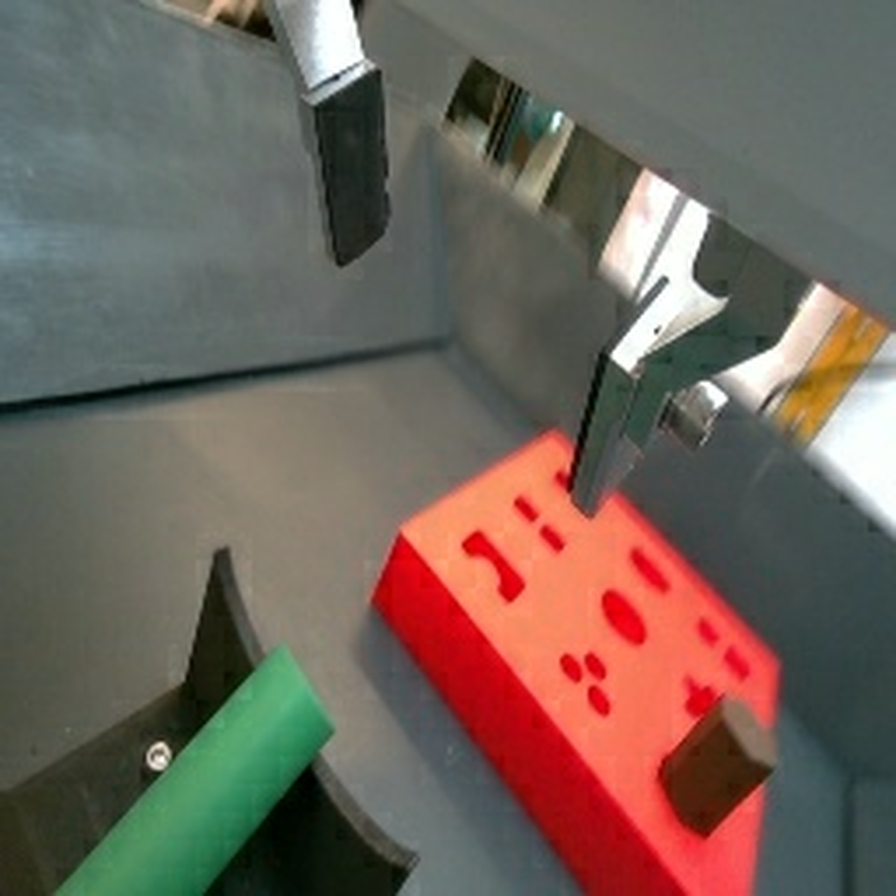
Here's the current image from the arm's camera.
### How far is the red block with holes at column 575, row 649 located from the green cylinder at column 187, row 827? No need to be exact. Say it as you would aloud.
two hundred twenty-seven millimetres

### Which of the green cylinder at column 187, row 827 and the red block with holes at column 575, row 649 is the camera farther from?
the red block with holes

